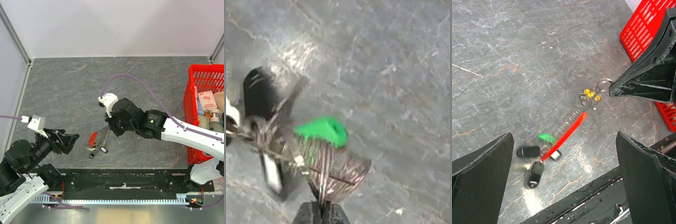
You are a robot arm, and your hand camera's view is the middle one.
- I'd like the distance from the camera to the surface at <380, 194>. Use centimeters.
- 33.5 centimeters.
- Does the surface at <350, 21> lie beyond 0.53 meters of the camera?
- No.
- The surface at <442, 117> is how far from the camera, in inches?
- 13.2 inches.
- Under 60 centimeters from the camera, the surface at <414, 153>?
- Yes.
